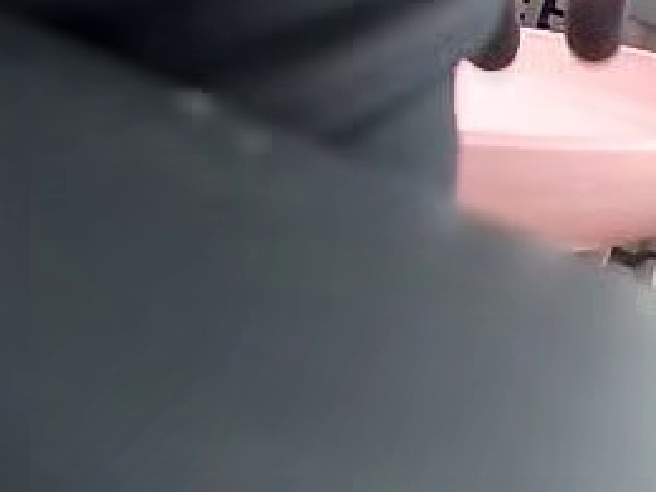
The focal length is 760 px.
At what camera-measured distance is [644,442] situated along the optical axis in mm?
41

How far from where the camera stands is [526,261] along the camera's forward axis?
49 mm

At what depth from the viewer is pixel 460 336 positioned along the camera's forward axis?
1.75 inches

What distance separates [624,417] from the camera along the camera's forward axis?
42 mm

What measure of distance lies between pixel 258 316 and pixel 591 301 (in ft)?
0.066

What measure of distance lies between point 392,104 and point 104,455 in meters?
0.030

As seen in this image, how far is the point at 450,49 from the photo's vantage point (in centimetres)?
5.9

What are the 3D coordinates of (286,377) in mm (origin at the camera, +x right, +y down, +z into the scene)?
(-2, 7, 45)

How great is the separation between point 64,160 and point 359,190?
18 mm

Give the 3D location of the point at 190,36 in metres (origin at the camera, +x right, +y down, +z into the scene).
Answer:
(-0.009, -0.014, 0.052)

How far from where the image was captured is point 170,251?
0.154 ft

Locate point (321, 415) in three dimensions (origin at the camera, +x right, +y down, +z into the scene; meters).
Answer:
(0.000, 0.009, 0.044)

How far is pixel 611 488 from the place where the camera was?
0.132ft

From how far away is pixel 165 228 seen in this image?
0.156ft

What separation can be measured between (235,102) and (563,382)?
29mm

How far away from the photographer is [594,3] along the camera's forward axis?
144 mm
